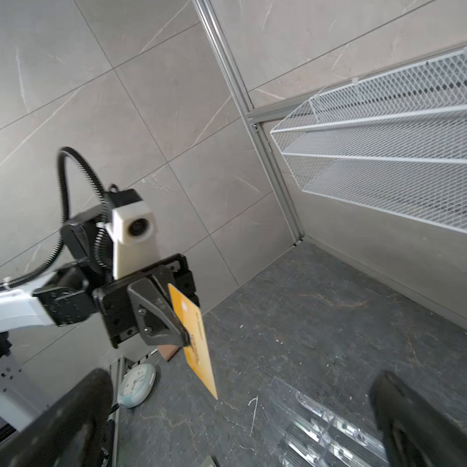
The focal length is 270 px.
(1) depth of the gold-orange credit card at (186, 309)
(in centimeters)
Solution: About 20.8cm.
(2) Does the gold-orange credit card at (186, 309) appear on the left or right relative to the tool tip?
Solution: Confirmed: left.
